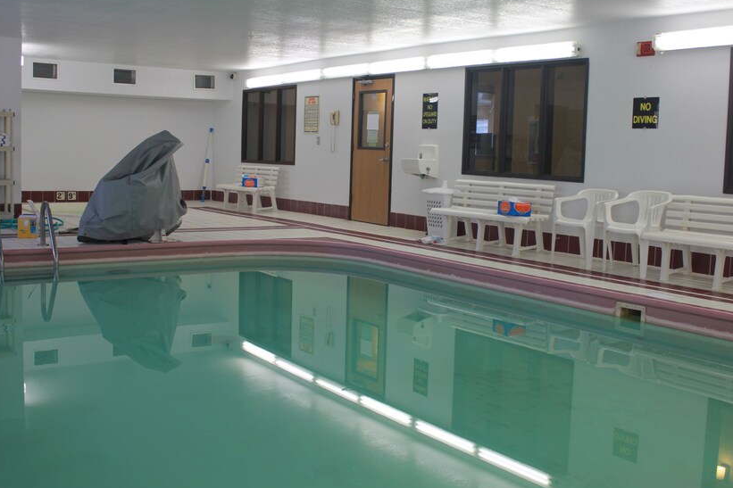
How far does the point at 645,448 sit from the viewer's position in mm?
3611

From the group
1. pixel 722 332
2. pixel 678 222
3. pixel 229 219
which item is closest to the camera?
pixel 722 332

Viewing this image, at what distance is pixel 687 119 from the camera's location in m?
7.39

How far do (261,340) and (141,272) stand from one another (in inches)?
108

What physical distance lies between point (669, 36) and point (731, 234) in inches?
77.9

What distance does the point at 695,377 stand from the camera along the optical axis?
476 cm

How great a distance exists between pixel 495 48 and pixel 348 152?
326cm

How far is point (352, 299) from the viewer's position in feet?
22.6

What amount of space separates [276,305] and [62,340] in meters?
1.77

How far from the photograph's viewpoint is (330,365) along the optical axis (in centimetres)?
489

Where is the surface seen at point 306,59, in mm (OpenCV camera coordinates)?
(-944, -2923, 12331)

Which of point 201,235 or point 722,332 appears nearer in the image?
point 722,332

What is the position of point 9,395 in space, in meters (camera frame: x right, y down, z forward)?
(-1.85, 0.79, 4.14)

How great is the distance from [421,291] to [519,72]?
3.34m

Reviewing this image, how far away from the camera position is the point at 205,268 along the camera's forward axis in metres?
8.10

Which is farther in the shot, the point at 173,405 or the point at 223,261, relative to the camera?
the point at 223,261

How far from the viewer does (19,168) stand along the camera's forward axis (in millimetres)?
10927

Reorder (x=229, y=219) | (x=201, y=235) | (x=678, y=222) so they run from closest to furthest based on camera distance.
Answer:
(x=678, y=222)
(x=201, y=235)
(x=229, y=219)

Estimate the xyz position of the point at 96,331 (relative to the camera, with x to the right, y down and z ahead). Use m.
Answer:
(-1.91, 0.62, 5.62)

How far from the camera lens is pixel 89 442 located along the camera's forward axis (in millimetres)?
3472

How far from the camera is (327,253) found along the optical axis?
8806 millimetres

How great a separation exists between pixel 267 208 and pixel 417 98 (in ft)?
13.1
